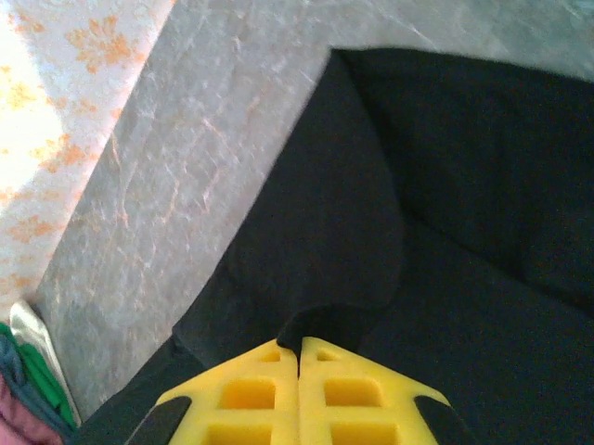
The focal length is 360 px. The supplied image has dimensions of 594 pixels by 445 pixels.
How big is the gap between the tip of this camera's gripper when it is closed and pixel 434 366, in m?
0.127

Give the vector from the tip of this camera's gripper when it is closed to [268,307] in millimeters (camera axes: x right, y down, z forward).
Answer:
(-22, 23, 147)

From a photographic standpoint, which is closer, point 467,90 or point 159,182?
point 467,90

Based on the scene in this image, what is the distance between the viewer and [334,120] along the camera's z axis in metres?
0.222

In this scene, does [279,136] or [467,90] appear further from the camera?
[279,136]

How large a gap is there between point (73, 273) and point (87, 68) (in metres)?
0.284

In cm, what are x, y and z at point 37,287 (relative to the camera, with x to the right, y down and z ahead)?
(-42.4, 11.0, 57.8)

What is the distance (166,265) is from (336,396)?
0.315m

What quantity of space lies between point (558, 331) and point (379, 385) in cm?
13.7

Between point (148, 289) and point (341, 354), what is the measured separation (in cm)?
34.4

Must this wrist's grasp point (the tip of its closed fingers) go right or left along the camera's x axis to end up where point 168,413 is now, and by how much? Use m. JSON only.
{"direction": "left", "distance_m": 0.022}

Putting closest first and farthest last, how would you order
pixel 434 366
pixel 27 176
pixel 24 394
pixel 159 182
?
pixel 434 366, pixel 159 182, pixel 27 176, pixel 24 394

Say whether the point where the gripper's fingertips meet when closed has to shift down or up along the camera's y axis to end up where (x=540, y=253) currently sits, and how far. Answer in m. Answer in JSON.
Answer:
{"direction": "up", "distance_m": 0.020}

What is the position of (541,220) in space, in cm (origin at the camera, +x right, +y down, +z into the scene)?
(10.8, 0.0, 16.2)

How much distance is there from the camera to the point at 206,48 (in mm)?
294

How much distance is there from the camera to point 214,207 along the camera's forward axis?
305 millimetres

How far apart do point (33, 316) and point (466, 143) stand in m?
0.660

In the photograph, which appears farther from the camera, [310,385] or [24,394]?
[24,394]

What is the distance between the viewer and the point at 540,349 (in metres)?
0.164

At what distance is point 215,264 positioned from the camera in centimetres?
31.1

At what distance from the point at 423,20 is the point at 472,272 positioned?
0.135 meters

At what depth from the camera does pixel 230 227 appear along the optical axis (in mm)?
296

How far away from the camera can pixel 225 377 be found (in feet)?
0.232

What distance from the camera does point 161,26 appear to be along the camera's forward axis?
33.1cm

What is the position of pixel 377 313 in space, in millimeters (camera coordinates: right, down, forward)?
(44, 55, 209)

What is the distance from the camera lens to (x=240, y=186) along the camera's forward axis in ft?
0.935

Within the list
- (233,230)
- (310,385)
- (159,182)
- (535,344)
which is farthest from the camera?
(159,182)
